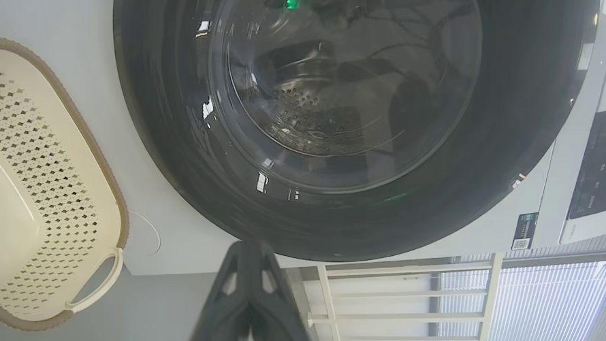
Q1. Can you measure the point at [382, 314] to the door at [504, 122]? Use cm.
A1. ~161.5 cm

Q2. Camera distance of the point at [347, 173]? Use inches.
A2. ~17.6 in

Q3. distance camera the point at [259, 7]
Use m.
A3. ~0.365 m

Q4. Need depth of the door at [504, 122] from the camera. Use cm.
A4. ~36.6 cm

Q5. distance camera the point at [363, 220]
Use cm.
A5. ~42.6 cm

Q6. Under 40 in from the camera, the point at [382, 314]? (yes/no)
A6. No

